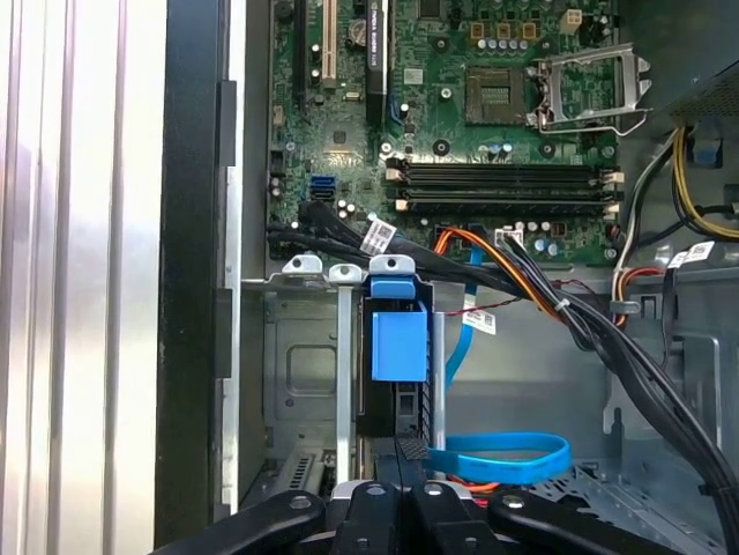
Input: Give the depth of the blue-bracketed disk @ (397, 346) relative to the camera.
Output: The blue-bracketed disk @ (397, 346) sits about 0.173 m away.
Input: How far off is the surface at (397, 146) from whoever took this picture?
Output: 0.321 m.
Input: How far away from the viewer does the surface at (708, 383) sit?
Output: 0.236 m.
